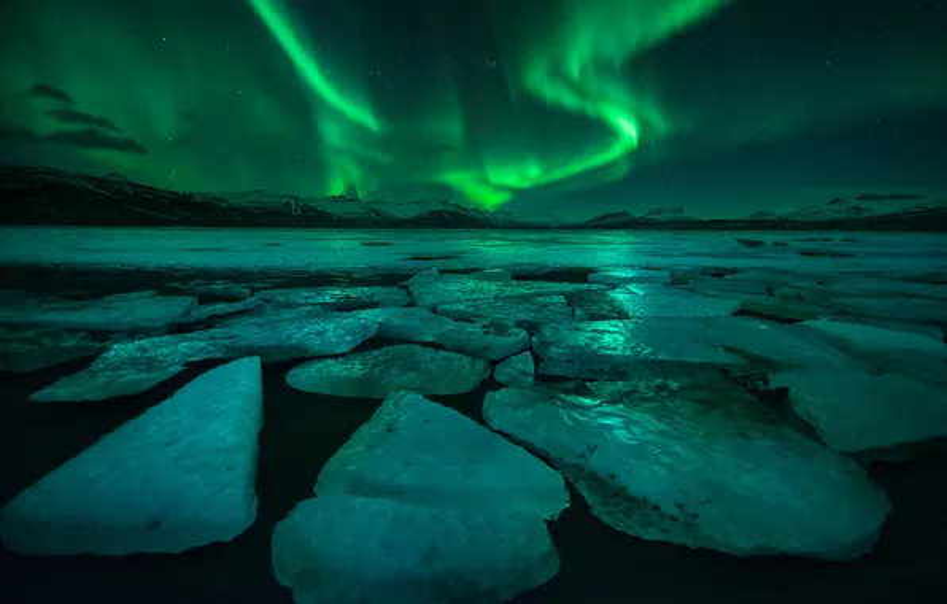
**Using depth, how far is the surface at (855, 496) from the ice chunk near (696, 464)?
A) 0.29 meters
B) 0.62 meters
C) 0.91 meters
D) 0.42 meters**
D

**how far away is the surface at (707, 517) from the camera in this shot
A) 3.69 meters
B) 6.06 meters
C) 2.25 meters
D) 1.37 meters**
D

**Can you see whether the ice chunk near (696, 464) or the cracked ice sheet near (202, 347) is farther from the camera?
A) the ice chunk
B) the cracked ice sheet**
B

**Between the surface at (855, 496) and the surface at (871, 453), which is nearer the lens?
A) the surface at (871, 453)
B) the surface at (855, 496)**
B

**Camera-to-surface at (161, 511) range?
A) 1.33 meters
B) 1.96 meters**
A

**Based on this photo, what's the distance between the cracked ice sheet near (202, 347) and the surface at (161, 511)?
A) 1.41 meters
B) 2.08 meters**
A

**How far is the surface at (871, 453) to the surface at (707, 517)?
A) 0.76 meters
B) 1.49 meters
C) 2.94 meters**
A

